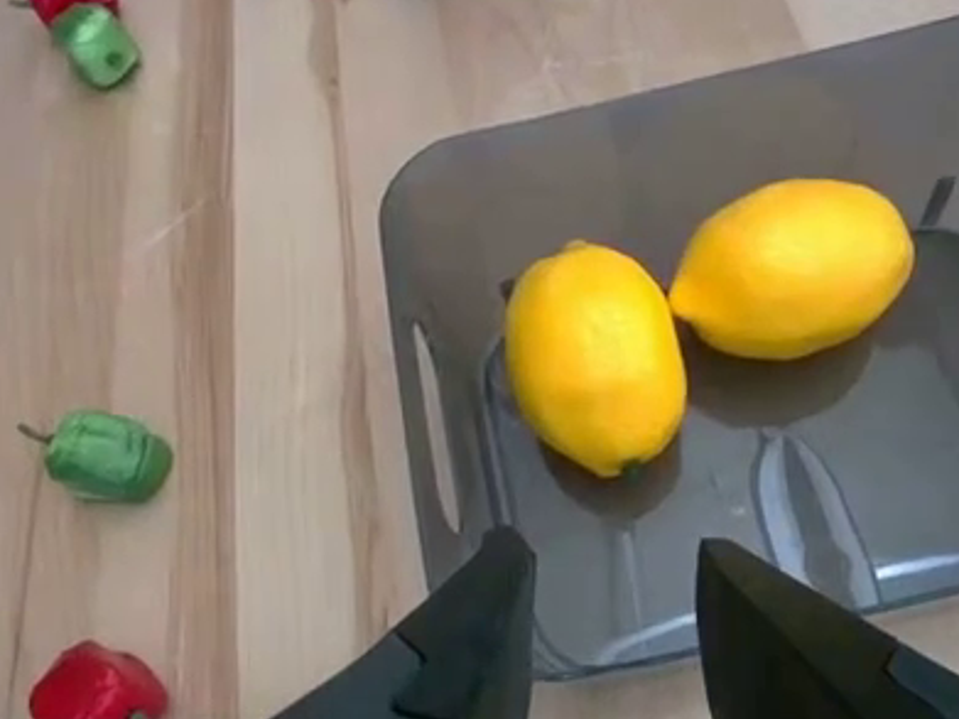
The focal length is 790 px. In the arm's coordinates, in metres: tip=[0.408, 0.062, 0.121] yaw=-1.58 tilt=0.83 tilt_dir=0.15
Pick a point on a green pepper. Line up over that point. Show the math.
Green pepper: at (106, 460)
Where the gripper would land: (669, 691)
Gap right in the picture ≈ -0.173 m
Gap up in the picture ≈ 0.070 m
Picture right, in the arm's axes = (cos(yaw), sin(yaw)) = (cos(-1.58), sin(-1.58)) = (-0.009, -1.000)
Picture up, in the arm's axes = (-sin(yaw), cos(yaw)) = (1.000, -0.009)
Move = gap right × picture right + gap up × picture up = -0.173 × (-0.009, -1.000) + 0.070 × (1.000, -0.009) = (0.072, 0.172) m
New position = tip + move = (0.408, 0.062) + (0.072, 0.172) = (0.480, 0.234) m
Length of the move = √(0.072² + 0.172²) = 0.186 m
Already lined up (within 0.02 m)? 0.186 ≥ 0.02, so no
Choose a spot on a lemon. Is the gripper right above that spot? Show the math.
Lemon: at (597, 371)
Where the gripper would land: (669, 691)
Gap right in the picture ≈ -0.012 m
Gap up in the picture ≈ 0.073 m
Picture right, in the arm's axes = (cos(yaw), sin(yaw)) = (cos(-1.58), sin(-1.58)) = (-0.009, -1.000)
Picture up, in the arm's axes = (-sin(yaw), cos(yaw)) = (1.000, -0.009)
Move = gap right × picture right + gap up × picture up = -0.012 × (-0.009, -1.000) + 0.073 × (1.000, -0.009) = (0.073, 0.011) m
New position = tip + move = (0.408, 0.062) + (0.073, 0.011) = (0.481, 0.073) m
Length of the move = √(0.073² + 0.011²) = 0.074 m
Lined up (within 0.02 m)? 0.074 ≥ 0.02, so no
